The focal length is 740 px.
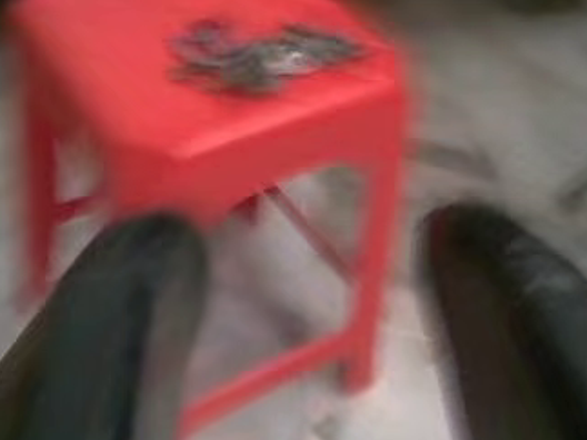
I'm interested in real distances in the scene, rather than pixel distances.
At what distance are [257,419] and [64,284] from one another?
0.819m

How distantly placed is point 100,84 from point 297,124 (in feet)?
0.476

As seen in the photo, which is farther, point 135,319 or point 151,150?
point 151,150

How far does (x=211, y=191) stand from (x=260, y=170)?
1.64 inches

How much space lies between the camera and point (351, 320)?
2.588ft

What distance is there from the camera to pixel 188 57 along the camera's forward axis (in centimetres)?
56.2

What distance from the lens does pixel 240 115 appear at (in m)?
0.517

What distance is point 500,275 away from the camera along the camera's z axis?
7.6 cm

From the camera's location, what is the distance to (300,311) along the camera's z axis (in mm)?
972

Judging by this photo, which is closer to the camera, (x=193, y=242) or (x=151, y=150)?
(x=193, y=242)

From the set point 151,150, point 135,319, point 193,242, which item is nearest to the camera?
point 135,319

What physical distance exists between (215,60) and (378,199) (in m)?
0.203

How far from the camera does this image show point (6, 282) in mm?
935

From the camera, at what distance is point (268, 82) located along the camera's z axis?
1.793 ft

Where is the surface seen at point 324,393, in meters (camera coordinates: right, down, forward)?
(0.037, 0.212, 0.894)

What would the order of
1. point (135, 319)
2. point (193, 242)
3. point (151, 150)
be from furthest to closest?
point (151, 150) → point (193, 242) → point (135, 319)

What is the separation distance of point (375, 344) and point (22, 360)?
0.798 m

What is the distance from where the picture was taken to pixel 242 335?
93.5 cm

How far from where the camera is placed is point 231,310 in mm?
959

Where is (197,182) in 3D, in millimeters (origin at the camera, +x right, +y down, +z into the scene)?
(-69, -26, 516)

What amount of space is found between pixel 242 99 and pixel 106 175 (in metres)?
0.112

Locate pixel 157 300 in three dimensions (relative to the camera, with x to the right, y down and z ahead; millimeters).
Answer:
(-14, 8, 72)
